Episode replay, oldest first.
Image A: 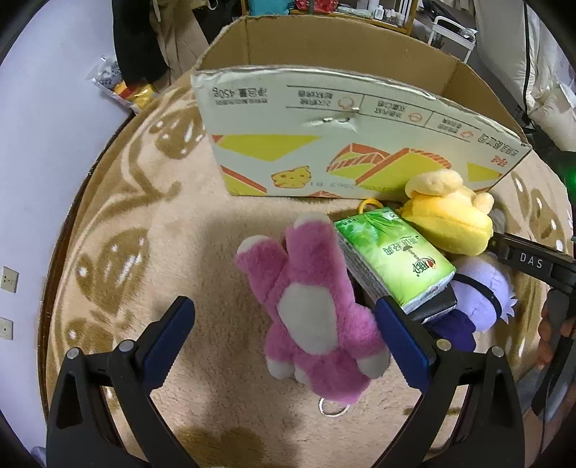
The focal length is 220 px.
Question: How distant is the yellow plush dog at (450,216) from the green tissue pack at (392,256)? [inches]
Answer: 1.8 in

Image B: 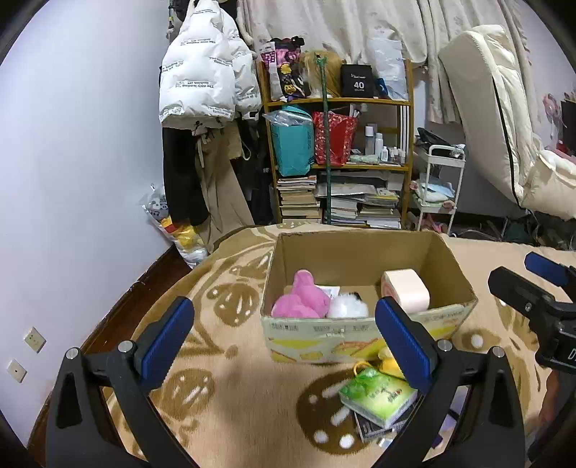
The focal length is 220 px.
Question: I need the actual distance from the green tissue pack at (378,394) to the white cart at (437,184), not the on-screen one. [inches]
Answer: 41.6 in

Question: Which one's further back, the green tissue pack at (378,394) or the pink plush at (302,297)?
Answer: the pink plush

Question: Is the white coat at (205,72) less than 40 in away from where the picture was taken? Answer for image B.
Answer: yes

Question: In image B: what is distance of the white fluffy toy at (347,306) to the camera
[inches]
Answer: 10.8 in

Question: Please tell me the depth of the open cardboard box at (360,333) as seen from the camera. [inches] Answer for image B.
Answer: 7.8 in

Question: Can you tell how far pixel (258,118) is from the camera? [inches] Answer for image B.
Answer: 35.1 in

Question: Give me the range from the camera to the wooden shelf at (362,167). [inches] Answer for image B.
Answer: 38.4 in

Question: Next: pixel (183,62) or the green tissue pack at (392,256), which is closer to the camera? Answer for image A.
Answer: the green tissue pack at (392,256)

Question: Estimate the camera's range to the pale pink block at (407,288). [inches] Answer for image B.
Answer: 10.5 in

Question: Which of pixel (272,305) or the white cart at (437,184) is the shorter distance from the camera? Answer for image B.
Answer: pixel (272,305)

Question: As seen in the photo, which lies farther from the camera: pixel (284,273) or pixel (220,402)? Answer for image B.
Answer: pixel (284,273)

